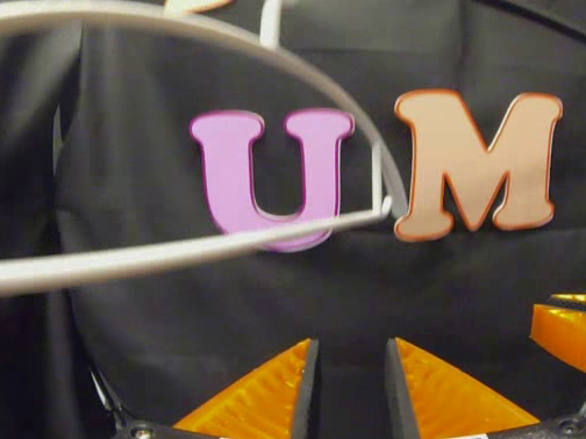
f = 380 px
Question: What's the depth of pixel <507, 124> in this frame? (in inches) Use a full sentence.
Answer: Pixel <507, 124> lies at roughly 22.8 in from the camera.

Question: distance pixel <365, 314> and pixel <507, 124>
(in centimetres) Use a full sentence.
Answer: Measured in 3D, the distance from pixel <365, 314> to pixel <507, 124> is 48.6 cm.

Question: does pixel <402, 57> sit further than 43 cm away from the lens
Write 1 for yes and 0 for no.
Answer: 1

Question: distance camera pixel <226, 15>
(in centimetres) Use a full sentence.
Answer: Pixel <226, 15> is at a depth of 62.4 cm.

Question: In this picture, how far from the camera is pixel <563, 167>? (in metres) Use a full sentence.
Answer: Relative to the camera, pixel <563, 167> sits at a depth of 0.595 m.

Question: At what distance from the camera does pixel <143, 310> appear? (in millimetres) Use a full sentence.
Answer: Pixel <143, 310> appears at a camera distance of 722 mm.

